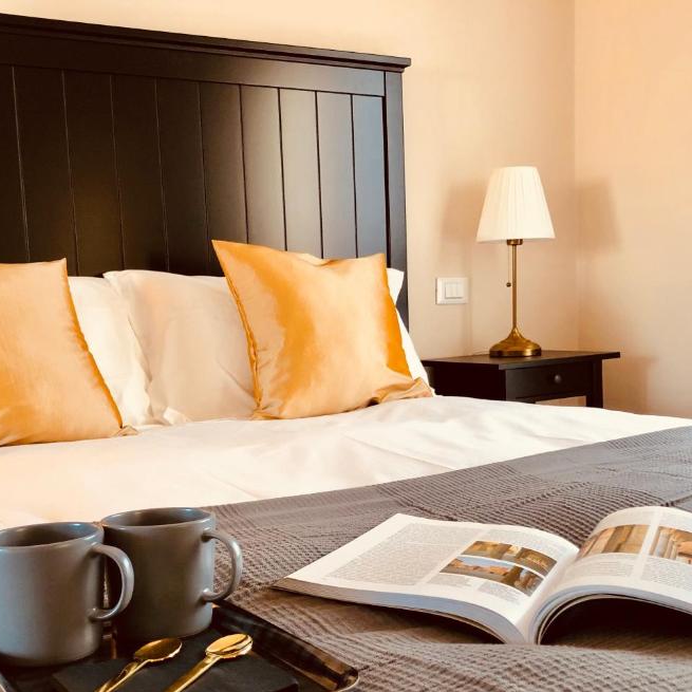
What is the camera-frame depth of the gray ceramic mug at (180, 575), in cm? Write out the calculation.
Opposite edges: (103, 541), (237, 541)
Physical size across the line of sight ~ 10.1 cm
Apparent size = 237 - 103 = 134 px
Focal length ~ 910 px
Depth = focal length * physical size / apparent size = 910 * 10.1 / 134 = 68.6 cm
